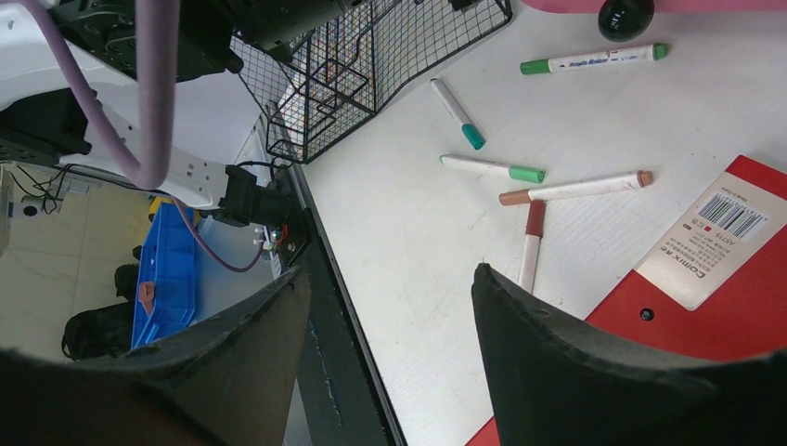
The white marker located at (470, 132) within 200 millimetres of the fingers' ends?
No.
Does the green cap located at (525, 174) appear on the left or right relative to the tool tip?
Right.
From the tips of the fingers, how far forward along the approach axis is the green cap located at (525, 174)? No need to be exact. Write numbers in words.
One hundred eighty-two millimetres.
